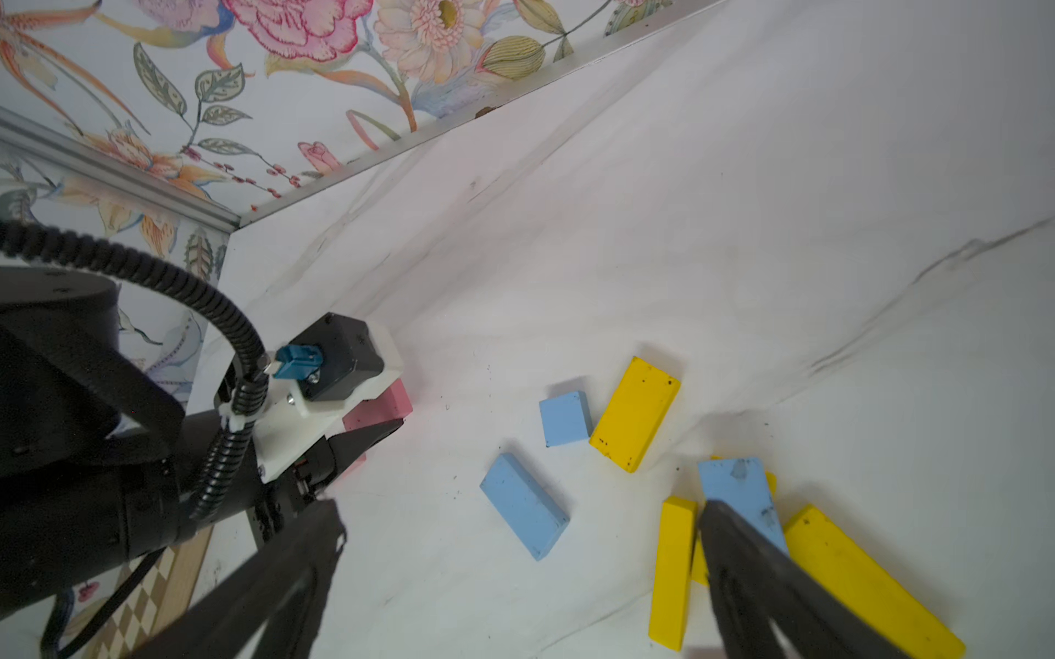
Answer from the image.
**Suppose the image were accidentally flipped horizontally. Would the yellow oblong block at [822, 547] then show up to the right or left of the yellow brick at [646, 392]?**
Left.

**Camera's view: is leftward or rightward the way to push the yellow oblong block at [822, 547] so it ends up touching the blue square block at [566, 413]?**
Leftward.

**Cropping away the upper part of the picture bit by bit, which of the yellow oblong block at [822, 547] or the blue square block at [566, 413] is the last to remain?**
The yellow oblong block.

